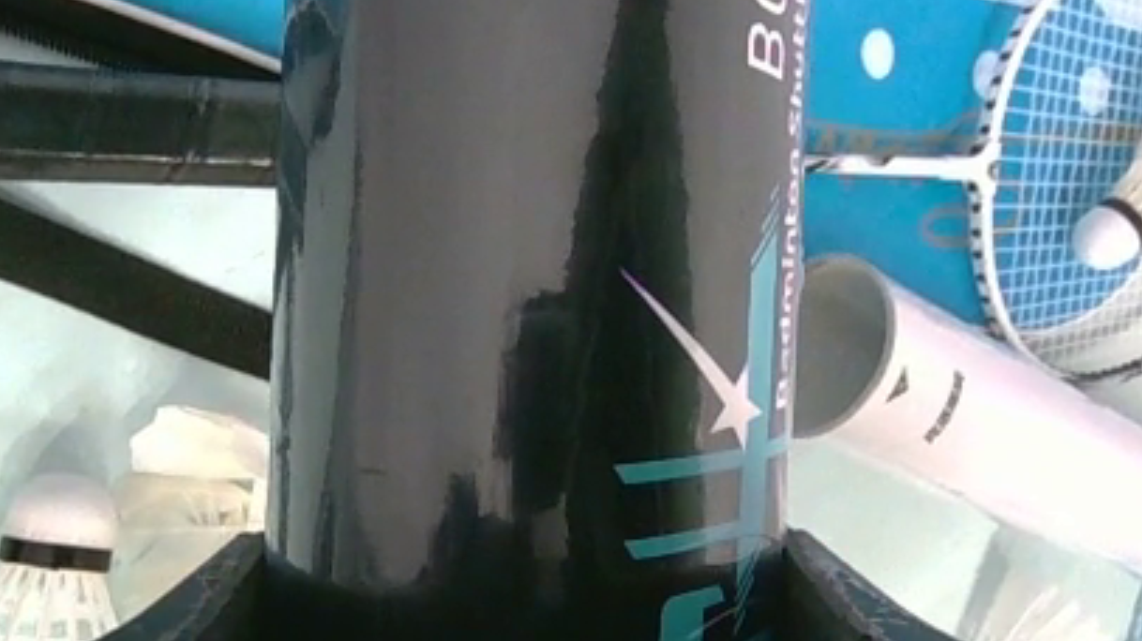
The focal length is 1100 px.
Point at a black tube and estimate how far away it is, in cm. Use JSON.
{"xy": [544, 144], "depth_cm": 11.1}
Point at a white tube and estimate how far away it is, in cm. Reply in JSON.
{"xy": [912, 386], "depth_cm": 36.1}
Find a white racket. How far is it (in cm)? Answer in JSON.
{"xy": [1132, 21], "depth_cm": 47.7}
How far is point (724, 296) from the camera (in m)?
0.118
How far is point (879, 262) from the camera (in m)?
0.419
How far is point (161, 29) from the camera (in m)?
0.267
